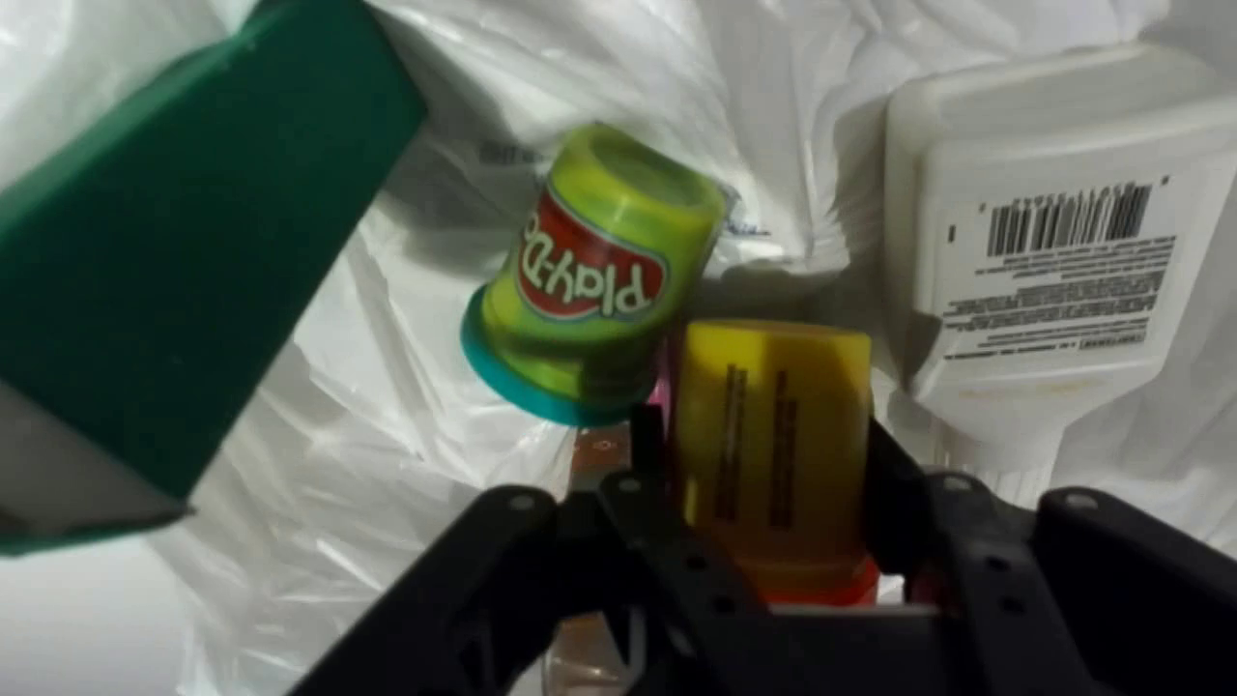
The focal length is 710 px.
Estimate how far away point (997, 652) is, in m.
0.077
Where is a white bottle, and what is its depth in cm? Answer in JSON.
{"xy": [1053, 261], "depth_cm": 14.3}
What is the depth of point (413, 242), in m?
0.190
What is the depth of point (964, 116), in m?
0.139
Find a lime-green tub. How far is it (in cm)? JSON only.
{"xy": [604, 271], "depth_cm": 14.4}
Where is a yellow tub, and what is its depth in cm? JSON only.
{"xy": [773, 406], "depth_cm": 13.9}
